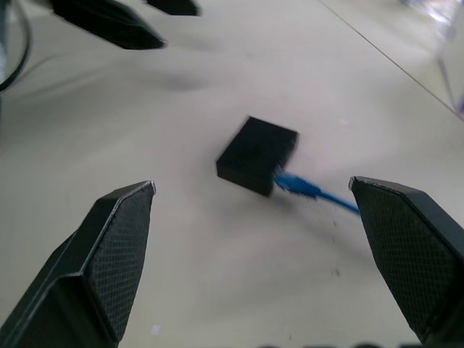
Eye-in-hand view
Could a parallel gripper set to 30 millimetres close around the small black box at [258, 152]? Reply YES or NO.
NO
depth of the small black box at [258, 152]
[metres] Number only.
0.203
